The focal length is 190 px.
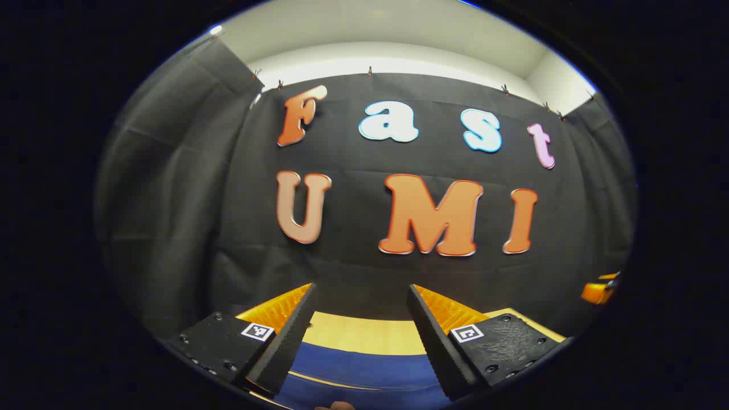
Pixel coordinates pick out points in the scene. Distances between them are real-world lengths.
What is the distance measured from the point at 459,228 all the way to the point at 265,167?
98.6cm

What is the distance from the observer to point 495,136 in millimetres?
613

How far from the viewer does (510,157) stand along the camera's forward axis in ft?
1.951

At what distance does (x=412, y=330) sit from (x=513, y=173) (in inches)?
37.66

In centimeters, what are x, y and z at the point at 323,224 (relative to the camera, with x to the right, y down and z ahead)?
(-17.8, 8.0, 78.1)

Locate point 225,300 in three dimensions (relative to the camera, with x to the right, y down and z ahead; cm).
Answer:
(-82.2, 62.2, 70.5)

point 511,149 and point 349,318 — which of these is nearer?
point 511,149

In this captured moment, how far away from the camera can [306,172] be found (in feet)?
2.628

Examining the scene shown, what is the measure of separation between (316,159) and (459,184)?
63.0cm

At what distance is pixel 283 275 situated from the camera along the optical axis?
2.793ft

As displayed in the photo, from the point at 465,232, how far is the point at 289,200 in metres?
0.782

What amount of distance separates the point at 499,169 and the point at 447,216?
34.6 centimetres

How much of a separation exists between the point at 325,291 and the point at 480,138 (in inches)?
43.14

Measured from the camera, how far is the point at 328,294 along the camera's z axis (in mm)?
787

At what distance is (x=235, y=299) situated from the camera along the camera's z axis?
2.484 ft

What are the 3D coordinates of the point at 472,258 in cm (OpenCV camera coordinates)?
(44.8, 23.5, 62.7)

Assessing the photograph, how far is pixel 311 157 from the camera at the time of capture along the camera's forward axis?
31.48 inches

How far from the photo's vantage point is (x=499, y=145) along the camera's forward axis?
61.0 cm

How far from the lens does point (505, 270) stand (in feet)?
1.955
